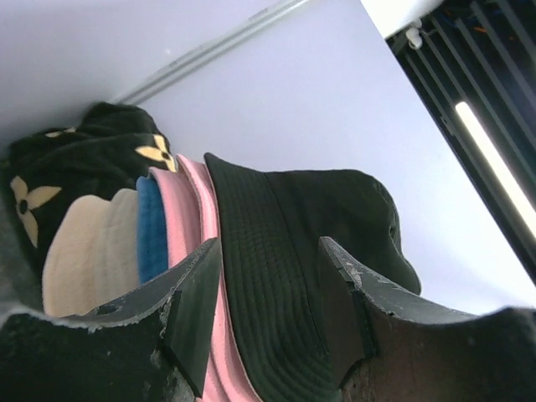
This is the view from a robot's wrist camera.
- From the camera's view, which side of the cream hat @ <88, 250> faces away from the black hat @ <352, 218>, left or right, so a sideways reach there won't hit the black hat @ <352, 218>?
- Left
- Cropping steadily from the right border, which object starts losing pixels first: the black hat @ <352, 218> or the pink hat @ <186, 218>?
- The black hat
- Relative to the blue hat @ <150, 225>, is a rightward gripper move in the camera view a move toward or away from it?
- Away from
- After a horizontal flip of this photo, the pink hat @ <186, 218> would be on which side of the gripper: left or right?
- Right
